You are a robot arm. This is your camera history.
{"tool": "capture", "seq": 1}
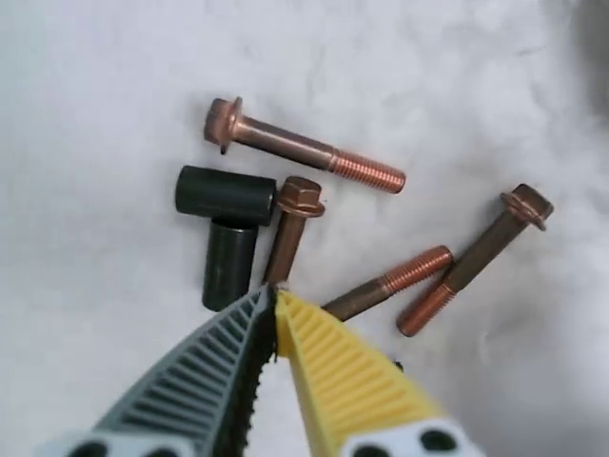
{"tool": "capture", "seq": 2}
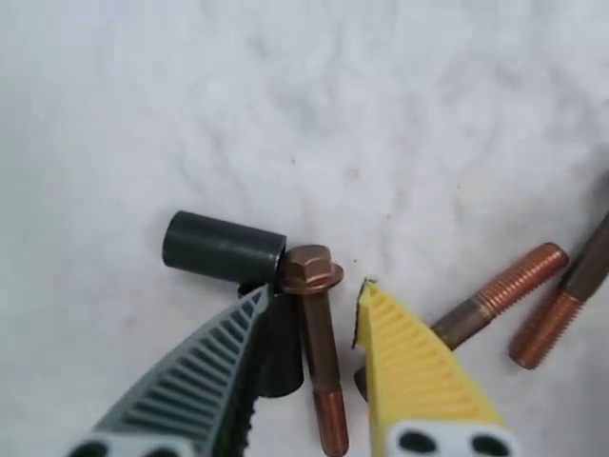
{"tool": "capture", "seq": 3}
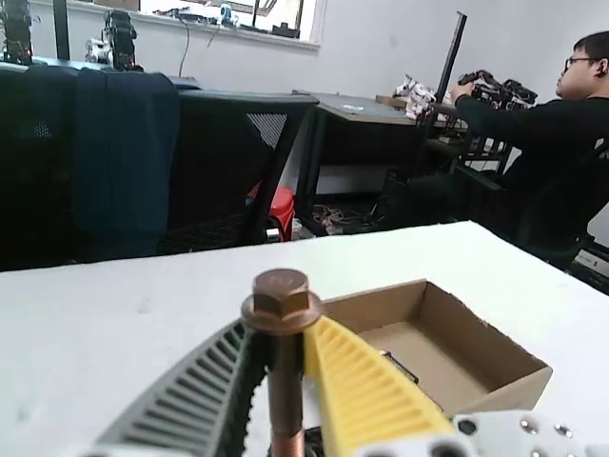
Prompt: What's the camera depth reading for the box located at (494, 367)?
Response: 39.7 cm

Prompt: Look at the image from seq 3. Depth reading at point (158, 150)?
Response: 51.4 cm

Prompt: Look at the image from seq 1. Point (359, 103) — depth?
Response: 16.0 cm

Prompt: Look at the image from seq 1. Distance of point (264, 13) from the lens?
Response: 15.3 cm

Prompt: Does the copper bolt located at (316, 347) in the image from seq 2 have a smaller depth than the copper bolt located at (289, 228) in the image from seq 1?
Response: yes

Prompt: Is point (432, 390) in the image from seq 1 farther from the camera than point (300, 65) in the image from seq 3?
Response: no

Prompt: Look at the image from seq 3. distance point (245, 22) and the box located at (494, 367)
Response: 187.1 cm

